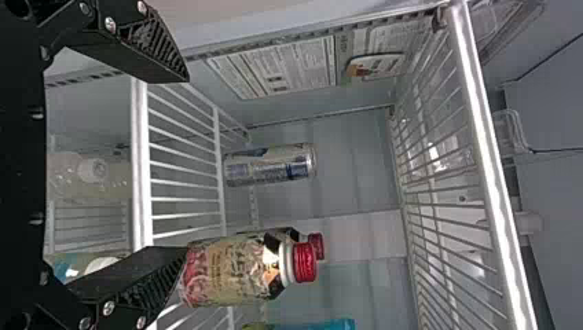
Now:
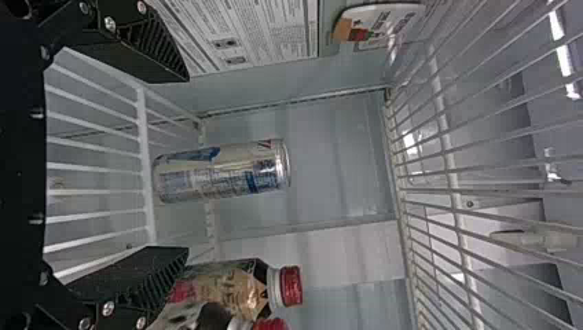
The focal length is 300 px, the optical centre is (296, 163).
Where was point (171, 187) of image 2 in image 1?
[234, 175]
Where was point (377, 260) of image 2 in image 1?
[384, 241]
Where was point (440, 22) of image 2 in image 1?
[418, 64]
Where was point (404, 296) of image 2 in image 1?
[406, 270]
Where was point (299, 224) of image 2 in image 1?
[322, 213]
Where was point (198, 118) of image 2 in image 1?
[246, 129]
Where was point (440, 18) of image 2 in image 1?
[418, 61]
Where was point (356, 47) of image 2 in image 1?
[363, 79]
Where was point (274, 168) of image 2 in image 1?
[305, 162]
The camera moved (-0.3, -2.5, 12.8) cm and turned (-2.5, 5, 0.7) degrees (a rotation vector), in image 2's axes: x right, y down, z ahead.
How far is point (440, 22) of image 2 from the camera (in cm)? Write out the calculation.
Same point in image 1: (418, 64)
Lens distortion: small
Without the rotation = (418, 64) rotated by (2.5, -5, -0.7) degrees = (389, 51)
Disparity in x = 389 - 440 = -51 px
Pixels from centre = 389 - 296 = 93 px
Depth = (focal length * move right - pixels from centre * move ahead) / disparity = (300 * (-0.3) - 93 * 12.8) / (-51) = (-90 - 1190.4) / (-51) = -1280.4 / (-51) = 25.1 cm
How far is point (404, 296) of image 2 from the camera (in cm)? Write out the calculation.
Same point in image 1: (406, 270)
Lens distortion: small
Without the rotation = (406, 270) rotated by (2.5, -5, -0.7) degrees = (377, 252)
Disparity in y = 252 - 296 = -44 px
Pixels from centre = 252 - 163 = 89 px
Depth = (focal length * move down - pixels from centre * move ahead) / disparity = (300 * (-2.5) - 89 * 12.8) / (-44) = (-750 - 1139.2) / (-44) = -1889.2 / (-44) = 42.9 cm
